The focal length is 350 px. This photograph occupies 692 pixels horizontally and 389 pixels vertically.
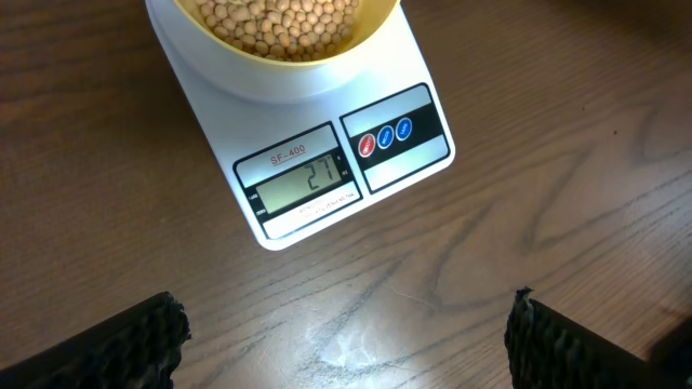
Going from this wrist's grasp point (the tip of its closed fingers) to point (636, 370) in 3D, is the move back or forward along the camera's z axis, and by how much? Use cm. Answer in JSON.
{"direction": "back", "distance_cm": 3.4}

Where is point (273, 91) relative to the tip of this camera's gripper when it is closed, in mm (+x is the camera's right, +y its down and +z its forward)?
(-42, -92, 103)

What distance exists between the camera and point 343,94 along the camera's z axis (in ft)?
0.736

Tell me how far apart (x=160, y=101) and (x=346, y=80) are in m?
0.118

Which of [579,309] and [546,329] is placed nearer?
[546,329]

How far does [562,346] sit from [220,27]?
0.644 feet

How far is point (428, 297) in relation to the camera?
0.857 ft

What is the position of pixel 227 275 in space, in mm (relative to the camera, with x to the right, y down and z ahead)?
(-79, 52, 228)

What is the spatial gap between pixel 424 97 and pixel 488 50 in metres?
0.085

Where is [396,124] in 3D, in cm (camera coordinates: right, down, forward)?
(3.2, -4.7, 23.6)

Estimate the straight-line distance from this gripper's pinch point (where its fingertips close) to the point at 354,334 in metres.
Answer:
0.165

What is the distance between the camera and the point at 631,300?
1.012ft

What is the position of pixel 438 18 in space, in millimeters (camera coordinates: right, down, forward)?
(68, -135, 267)

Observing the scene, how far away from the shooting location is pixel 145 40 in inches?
8.58

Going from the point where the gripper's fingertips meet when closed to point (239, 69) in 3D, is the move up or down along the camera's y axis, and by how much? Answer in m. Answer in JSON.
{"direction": "up", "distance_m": 0.101}

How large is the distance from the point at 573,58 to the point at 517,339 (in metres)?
0.293

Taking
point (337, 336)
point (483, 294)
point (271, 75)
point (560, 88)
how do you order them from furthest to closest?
point (560, 88)
point (483, 294)
point (337, 336)
point (271, 75)

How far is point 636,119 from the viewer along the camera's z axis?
0.313 metres

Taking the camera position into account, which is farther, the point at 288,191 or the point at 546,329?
the point at 288,191

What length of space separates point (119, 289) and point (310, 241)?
12.0 centimetres

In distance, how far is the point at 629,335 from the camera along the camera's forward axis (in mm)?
307

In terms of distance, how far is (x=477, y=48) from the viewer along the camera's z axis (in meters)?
0.275

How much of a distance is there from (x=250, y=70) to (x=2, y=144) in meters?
0.151

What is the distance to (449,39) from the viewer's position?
26.9 cm

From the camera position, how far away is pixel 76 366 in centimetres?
6.2

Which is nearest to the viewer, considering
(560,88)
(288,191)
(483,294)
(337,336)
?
(288,191)

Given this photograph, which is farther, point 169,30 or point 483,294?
point 483,294
